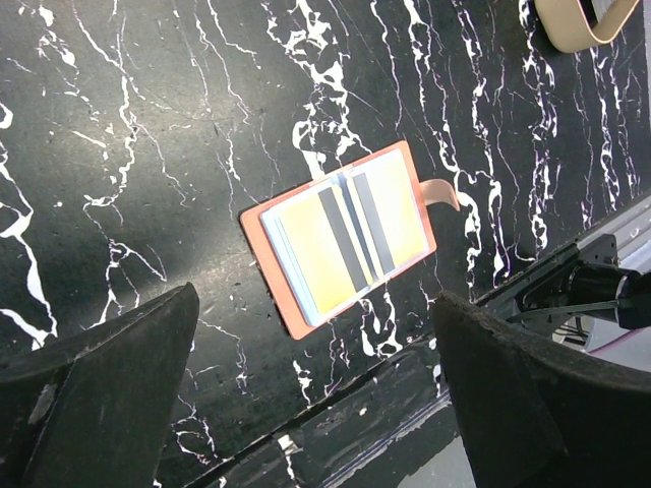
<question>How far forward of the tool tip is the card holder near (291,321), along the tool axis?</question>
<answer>roughly 0.068 m</answer>
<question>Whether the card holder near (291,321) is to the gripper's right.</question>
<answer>no</answer>
